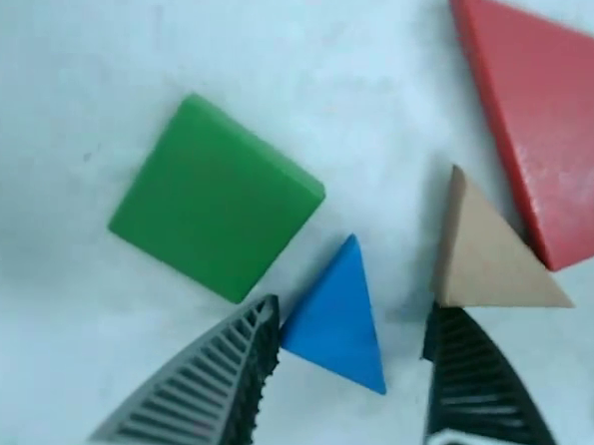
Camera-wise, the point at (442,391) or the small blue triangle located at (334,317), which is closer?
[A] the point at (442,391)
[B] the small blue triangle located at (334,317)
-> [A]
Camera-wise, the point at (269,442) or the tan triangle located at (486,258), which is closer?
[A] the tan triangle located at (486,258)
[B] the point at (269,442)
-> [A]
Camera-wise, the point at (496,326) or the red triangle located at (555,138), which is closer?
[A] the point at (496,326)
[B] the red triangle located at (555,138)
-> [B]
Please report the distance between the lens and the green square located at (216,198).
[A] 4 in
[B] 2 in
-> [A]
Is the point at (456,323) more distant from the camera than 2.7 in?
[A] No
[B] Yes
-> [B]
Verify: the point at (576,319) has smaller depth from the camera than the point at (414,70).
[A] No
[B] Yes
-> [A]
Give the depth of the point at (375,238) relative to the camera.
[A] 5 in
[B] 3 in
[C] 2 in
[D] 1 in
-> [A]
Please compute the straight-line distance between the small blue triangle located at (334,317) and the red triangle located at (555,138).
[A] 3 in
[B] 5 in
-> [A]
